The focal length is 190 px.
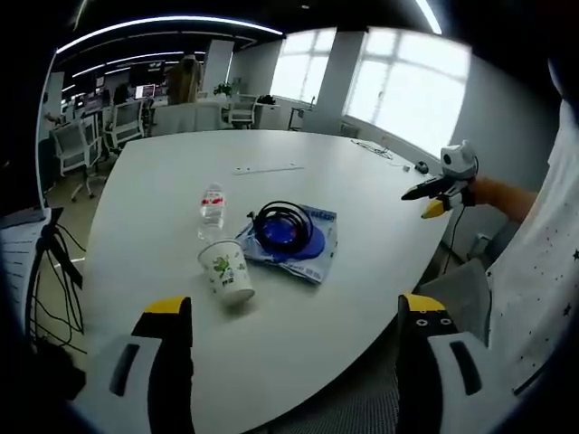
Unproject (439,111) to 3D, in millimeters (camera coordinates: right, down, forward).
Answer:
(1832, -1312, 1626)

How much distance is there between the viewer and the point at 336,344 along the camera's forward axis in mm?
230

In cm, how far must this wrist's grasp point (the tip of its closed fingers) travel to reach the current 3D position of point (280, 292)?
18.3

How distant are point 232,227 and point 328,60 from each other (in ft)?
11.819

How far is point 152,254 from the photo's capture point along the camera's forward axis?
272mm

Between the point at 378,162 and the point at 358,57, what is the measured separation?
94.42 inches

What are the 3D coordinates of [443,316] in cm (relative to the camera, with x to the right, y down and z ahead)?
(7.8, 5.3, 6.6)

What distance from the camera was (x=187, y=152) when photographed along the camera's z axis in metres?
0.661

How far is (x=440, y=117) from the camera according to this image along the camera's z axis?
5.407 ft

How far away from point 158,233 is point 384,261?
49.7 centimetres

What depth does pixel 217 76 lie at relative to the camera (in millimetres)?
4197

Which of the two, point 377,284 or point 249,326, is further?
point 377,284

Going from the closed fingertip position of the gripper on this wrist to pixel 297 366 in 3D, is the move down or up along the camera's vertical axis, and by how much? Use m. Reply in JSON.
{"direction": "down", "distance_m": 0.151}

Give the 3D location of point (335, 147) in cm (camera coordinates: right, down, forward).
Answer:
(26.4, -44.1, 117.8)

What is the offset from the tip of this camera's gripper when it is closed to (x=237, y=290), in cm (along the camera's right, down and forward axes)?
(-7.1, 4.6, 9.9)

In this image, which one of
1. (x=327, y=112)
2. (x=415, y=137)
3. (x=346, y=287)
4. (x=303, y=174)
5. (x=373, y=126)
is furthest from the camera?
(x=327, y=112)

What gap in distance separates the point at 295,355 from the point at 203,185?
46.9cm

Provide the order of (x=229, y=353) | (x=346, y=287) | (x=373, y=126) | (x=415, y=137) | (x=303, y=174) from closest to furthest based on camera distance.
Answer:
(x=229, y=353) → (x=346, y=287) → (x=303, y=174) → (x=415, y=137) → (x=373, y=126)

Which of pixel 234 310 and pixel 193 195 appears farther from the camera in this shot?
pixel 193 195

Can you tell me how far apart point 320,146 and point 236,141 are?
20.62 inches

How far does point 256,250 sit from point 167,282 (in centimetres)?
16.3

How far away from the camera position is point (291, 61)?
3.288m

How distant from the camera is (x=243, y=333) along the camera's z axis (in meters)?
0.220

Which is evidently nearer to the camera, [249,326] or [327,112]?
[249,326]

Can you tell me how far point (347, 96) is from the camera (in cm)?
255.4

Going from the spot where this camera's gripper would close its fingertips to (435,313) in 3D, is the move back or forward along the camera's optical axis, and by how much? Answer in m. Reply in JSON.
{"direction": "back", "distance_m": 0.053}

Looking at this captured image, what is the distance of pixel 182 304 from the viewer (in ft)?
0.282
